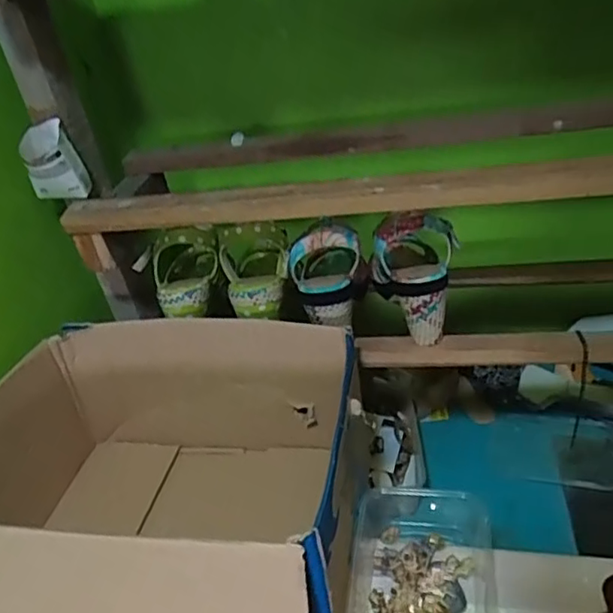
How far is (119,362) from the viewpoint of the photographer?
695 mm

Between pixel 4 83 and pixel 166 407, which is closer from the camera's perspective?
pixel 4 83

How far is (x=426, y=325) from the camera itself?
0.639 metres

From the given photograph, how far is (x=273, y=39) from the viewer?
89.4 centimetres

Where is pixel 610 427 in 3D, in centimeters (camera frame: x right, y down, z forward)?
(41.5, 16.6, 81.4)

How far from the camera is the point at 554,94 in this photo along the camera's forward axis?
0.762 meters

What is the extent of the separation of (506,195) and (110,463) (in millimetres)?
555

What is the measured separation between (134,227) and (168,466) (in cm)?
29.8

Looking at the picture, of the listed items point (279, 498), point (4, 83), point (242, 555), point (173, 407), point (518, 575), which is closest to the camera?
point (242, 555)

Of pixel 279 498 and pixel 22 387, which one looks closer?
pixel 22 387

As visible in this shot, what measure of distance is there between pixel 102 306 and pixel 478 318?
22.77 inches

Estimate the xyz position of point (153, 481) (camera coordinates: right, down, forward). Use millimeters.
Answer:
(-188, 216, 733)

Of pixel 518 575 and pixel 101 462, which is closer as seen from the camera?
pixel 518 575

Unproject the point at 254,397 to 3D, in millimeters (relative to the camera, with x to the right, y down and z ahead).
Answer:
(-60, 105, 682)

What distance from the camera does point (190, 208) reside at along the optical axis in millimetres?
598

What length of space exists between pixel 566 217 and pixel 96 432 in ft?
2.258

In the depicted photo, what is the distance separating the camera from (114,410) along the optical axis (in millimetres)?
725

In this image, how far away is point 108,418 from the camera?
0.730m

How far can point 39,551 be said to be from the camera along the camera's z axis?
1.426 feet

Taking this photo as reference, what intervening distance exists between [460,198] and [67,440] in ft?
1.773

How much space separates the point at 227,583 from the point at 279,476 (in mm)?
441

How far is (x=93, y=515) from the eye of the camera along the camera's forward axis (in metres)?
0.740

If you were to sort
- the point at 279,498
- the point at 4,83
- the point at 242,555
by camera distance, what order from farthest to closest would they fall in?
1. the point at 279,498
2. the point at 4,83
3. the point at 242,555
